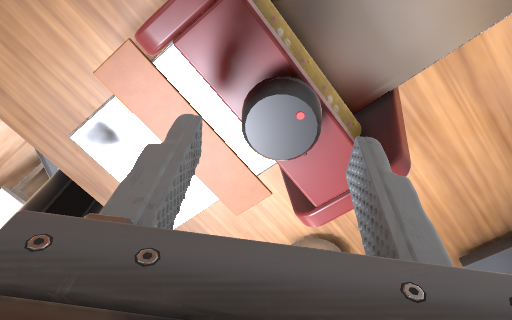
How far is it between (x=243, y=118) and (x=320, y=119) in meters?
0.036

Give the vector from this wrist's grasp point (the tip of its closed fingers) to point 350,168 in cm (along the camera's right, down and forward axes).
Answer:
(3.2, 1.0, -0.4)

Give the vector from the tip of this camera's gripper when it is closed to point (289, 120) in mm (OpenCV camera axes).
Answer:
(7, -12, 8)

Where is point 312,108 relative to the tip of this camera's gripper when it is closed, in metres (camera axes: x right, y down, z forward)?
(0.017, -0.017, 0.005)

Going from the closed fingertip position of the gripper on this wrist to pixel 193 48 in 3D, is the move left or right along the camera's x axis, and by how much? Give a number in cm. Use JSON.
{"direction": "left", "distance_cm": 3.8}

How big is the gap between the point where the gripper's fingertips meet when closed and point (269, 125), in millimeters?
14

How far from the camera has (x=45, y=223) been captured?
75mm

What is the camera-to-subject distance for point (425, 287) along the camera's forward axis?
0.235 feet

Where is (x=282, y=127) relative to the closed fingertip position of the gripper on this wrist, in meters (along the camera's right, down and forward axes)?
(0.004, -0.009, 0.010)

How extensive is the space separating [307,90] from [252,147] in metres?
0.037

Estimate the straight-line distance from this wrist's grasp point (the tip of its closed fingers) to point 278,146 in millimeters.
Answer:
15

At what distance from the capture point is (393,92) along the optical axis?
26.2 centimetres

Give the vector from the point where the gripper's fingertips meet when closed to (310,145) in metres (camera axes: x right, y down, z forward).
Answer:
(0.017, -0.001, 0.014)

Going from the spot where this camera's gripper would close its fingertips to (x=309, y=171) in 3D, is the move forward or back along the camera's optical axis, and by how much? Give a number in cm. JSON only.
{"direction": "forward", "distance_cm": 4.1}

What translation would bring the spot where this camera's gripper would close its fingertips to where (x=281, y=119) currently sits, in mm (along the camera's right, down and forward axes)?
(3, -12, 8)

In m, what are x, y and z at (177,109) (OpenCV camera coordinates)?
(-0.058, -0.037, 0.276)

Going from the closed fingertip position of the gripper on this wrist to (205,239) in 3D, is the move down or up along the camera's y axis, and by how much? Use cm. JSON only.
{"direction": "down", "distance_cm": 2.2}

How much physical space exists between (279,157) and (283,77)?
0.125 feet

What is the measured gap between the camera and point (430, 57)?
24.7 cm

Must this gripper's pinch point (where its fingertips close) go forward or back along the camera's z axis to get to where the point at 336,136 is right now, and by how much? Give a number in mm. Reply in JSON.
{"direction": "forward", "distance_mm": 29}
